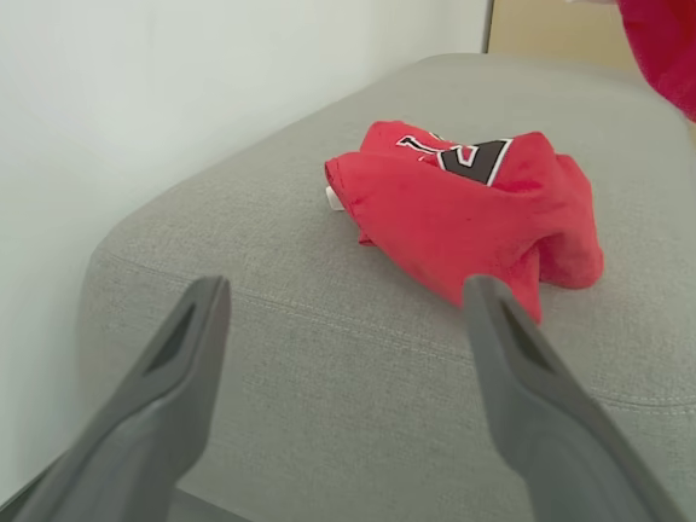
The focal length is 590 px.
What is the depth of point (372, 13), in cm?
107.9
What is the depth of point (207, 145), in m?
0.762
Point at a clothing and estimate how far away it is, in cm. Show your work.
Position in the image: (468, 210)
Edge pixels: (346, 211), (595, 231)
Size in pixels = √((595 − 346)² + (231 − 211)²) = 250 px
Actual size ≈ 16.9 cm
Distance = focal length × actual size / size in pixels = 590 × 16.9 / 250 = 39.9 cm
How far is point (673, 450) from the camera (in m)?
0.356
